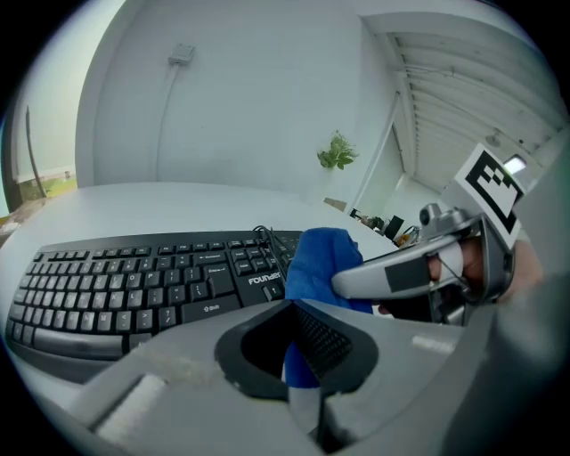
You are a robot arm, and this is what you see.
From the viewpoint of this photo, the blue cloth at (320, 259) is 4.1 in away.
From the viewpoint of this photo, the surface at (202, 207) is 10.9 in away.
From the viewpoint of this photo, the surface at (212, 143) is 18.5 in away.
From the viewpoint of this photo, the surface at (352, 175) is 53.4 in away.
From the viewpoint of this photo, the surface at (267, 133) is 23.0 in away.
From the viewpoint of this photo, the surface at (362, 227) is 21.2 in away.
